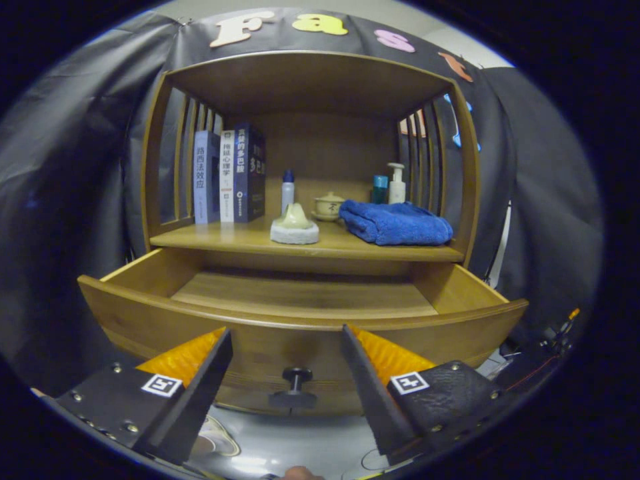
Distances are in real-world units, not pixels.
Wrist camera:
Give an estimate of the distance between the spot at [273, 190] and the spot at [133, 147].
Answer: 20.5 in
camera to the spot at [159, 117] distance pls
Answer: 9.8 in
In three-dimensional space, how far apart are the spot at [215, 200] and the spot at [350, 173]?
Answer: 15.8 in
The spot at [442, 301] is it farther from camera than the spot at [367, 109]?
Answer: no
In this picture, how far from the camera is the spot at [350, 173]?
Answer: 25.0 in
